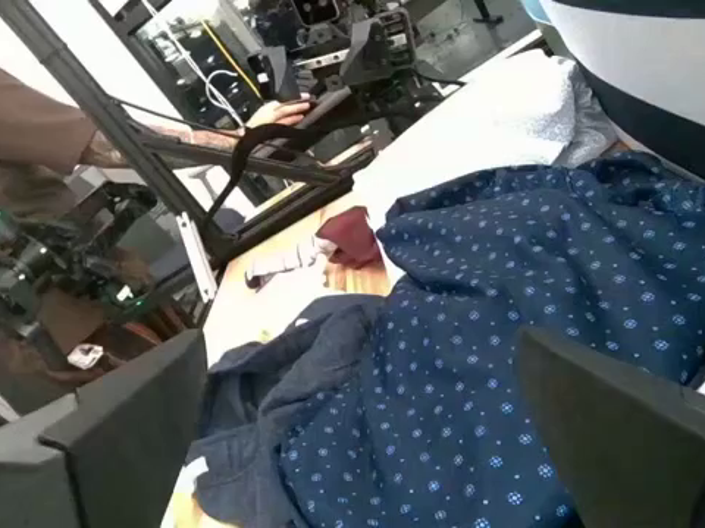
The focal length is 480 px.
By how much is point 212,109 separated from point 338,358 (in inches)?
142.85

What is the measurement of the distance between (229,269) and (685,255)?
0.620 metres

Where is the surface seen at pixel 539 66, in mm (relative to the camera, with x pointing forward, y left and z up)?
(406, -154, 163)

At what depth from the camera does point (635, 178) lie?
0.296 m

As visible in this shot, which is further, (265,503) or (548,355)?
(265,503)

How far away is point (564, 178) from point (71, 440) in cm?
32.3

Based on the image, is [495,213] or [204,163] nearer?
[495,213]

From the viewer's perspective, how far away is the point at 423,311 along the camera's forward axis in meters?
0.262

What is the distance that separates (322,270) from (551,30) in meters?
0.380

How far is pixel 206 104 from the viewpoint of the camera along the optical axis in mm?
3536

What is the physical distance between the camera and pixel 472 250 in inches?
11.20

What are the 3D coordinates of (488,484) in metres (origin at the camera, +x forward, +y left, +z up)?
(0.203, -0.057, -0.093)

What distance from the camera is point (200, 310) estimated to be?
688 millimetres

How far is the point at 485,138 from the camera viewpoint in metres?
0.397

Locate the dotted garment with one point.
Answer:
(538, 319)

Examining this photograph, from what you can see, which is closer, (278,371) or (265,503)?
(265,503)

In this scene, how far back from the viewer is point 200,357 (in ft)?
0.333

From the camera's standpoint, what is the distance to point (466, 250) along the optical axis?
28.7cm
